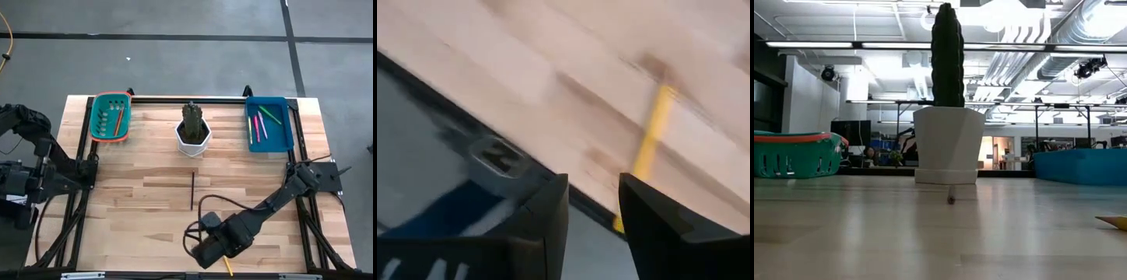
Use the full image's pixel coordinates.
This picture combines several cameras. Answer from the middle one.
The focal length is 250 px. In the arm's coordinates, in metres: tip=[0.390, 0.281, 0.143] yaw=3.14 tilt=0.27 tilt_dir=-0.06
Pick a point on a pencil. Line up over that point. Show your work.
Pencil: pixel (650, 147)
Spot straight below the gripper: (624, 110)
Gap right in the image ≈ 0.027 m
Gap up in the image ≈ -0.035 m
Image right, in the arm's axes = (cos(yaw), sin(yaw)) = (cos(3.14), sin(3.14)) = (-1.000, 0.002)
Image up, in the arm's axes = (-sin(yaw), cos(yaw)) = (-0.002, -1.000)
Move = gap right · image right + gap up · image up = 0.027 · (-1.000, 0.002) + (-0.035) · (-0.002, -1.000) = (-0.027, 0.035) m
Goal = tip + move = (0.390, 0.281) + (-0.027, 0.035) = (0.363, 0.316) m
Length of the move = √((-0.027)² + 0.035²) = 0.044 m
Lined up before moving (within 0.02 m)? 0.044 ≥ 0.02, so no
